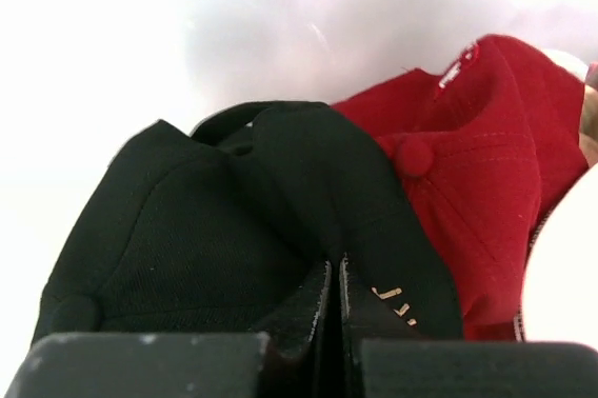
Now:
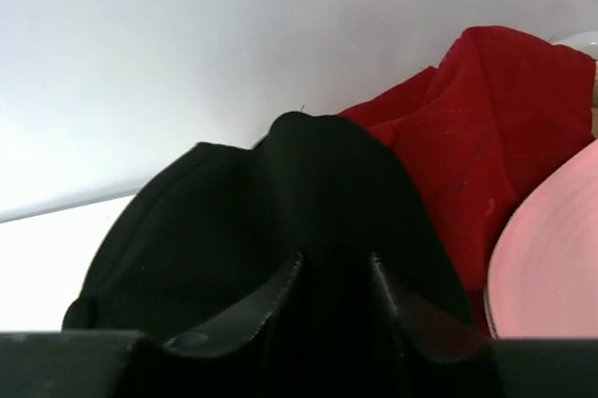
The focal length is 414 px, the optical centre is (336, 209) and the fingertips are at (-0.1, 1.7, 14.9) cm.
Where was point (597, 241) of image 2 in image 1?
out of view
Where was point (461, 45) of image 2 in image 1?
[488, 54]
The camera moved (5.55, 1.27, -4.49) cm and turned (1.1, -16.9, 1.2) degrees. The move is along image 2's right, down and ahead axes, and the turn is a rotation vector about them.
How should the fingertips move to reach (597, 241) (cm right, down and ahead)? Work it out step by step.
In image 1: out of view, so can't triangulate
Depth ≈ 19.5 cm
Right of the camera ≈ 12.6 cm
Down from the camera ≈ 1.6 cm
Offset = (right, down, depth) − fingertips = (12.6, 1.6, 19.5) − (-0.1, 1.7, 14.9) = (12.7, -0.1, 4.6) cm
Between the fingers? no
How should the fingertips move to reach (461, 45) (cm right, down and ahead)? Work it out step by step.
In image 1: (488, 54)
Lens distortion: small
With the camera's turn undone = (488, 54) rotated by (-1.1, 16.9, -1.2) degrees = (643, 32)
Disparity in x = 643 − 461 = 182 px
Pixels from centre = 643 − 336 = 307 px
Depth = (focal length × move right − pixels from centre × move ahead) ÷ disparity = (414 × 5.55 − 307 × (-4.49)) ÷ 182 = (2297.7 − (-1378.43)) ÷ 182 = 3676.13 ÷ 182 = 20.2 cm
Right of the camera = (x − centre x) × depth ÷ focal length = (461 − 336) × 20.2 ÷ 414 = 6.1 cm
Down from the camera = (y − centre y) × depth ÷ focal length = (45 − 209) × 20.2 ÷ 414 = -8.0 cm
Offset = (right, down, depth) − fingertips = (6.1, -8.0, 20.2) − (-0.1, 1.7, 14.9) = (6.2, -9.7, 5.3) cm
Between the fingers? no
